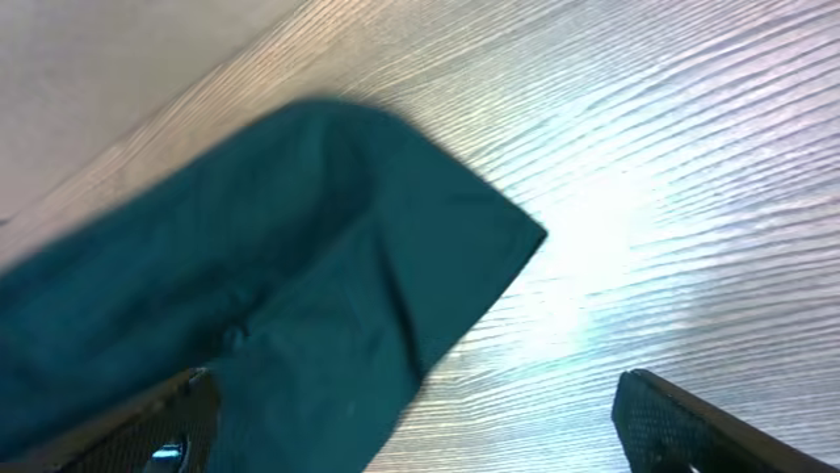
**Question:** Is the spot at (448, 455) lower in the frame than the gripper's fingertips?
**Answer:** Yes.

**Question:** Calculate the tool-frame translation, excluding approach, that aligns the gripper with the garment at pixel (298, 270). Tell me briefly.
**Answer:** It's 13.3 cm to the left and 16.1 cm down.

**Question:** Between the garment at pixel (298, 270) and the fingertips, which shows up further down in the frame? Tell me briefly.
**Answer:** The fingertips are further down in the frame.

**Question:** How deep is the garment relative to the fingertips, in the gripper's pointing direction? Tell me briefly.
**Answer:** 34.2 cm in the pointing direction.

